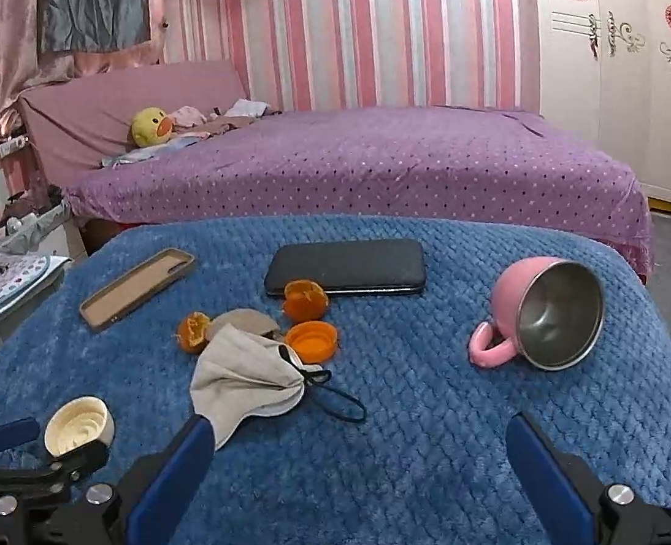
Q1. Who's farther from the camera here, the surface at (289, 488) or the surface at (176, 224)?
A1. surface at (176, 224)

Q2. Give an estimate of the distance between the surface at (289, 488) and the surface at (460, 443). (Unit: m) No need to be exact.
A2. 0.10

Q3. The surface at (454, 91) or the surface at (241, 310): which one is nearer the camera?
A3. surface at (241, 310)

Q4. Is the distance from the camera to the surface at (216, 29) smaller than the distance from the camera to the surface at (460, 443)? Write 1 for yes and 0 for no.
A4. 0

